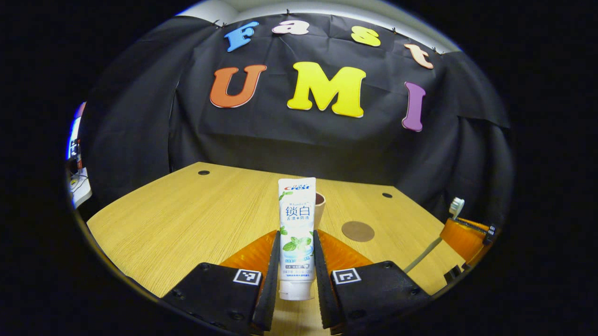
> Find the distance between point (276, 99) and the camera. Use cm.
60.2
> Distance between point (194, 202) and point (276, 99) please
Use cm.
56.2
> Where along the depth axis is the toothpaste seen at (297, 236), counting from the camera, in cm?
11.7
